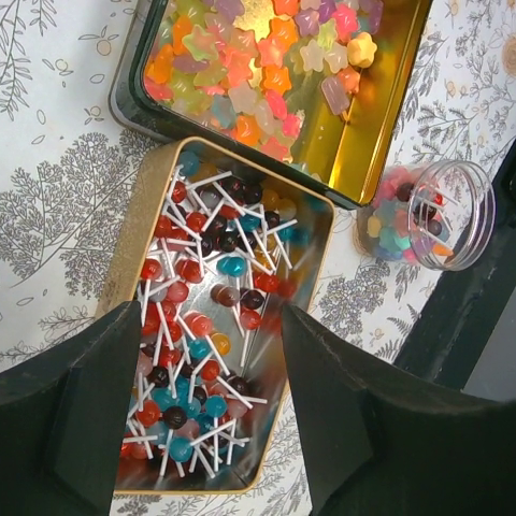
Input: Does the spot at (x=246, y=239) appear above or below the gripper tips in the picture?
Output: above
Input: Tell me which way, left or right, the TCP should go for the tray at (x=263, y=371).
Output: right
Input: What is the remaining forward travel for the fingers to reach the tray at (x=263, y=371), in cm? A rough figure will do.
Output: 4
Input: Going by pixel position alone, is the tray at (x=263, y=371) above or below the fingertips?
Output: below
